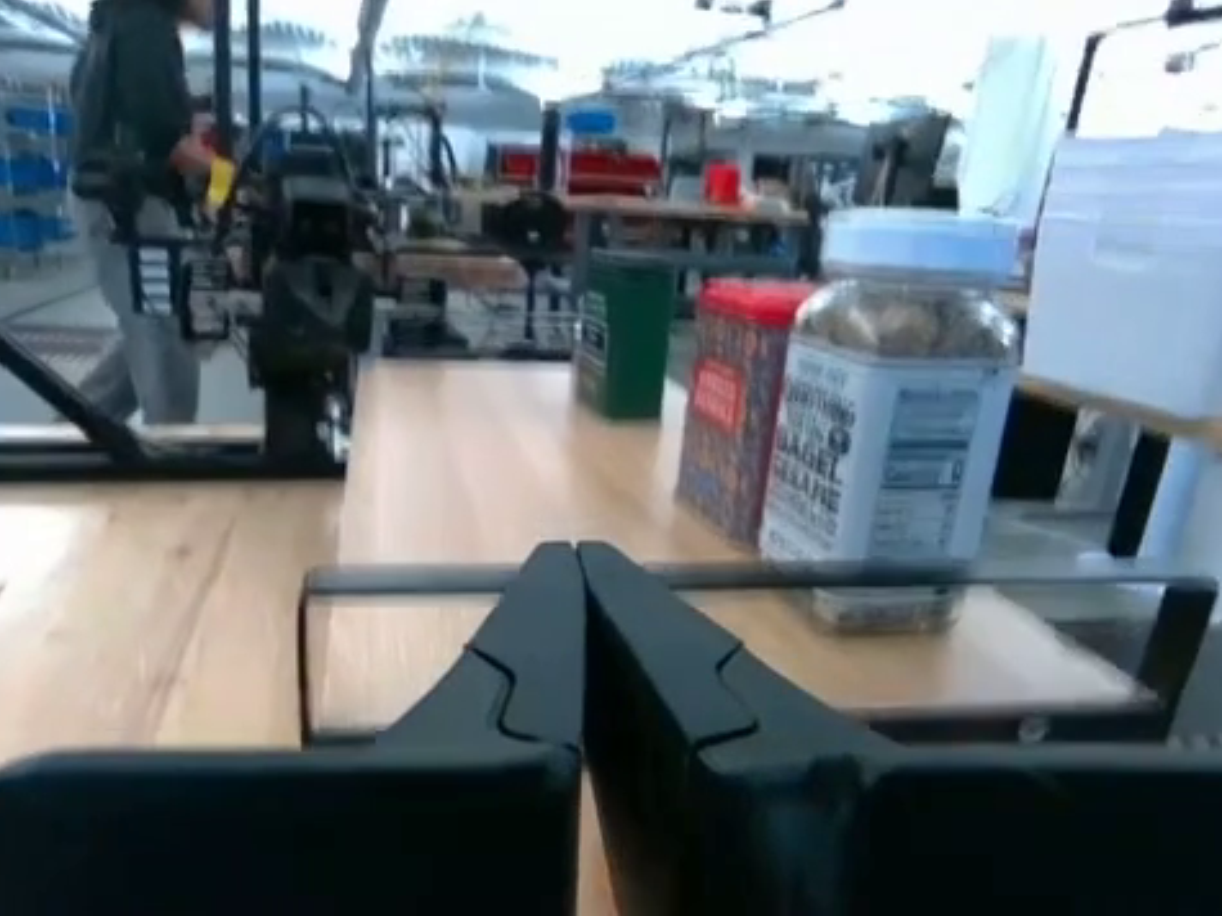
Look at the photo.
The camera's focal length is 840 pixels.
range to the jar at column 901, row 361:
20 centimeters
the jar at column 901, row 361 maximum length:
9 centimeters
